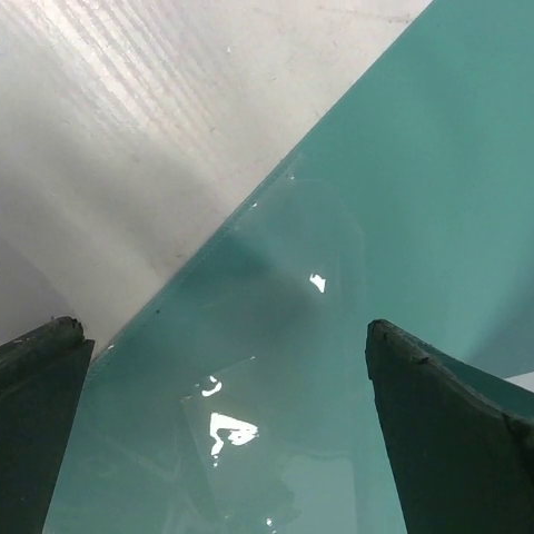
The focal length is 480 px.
[request] Am I to the right of the glossy sheet at <468, 211>, meaning I should slide left? Yes or no?
[reply] No.
[request] What is the projected distance from the fingertips to the glossy sheet at <468, 211> along the approach direction, in centimeters? Tell me briefly.
[reply] Approximately 6.5 centimetres.
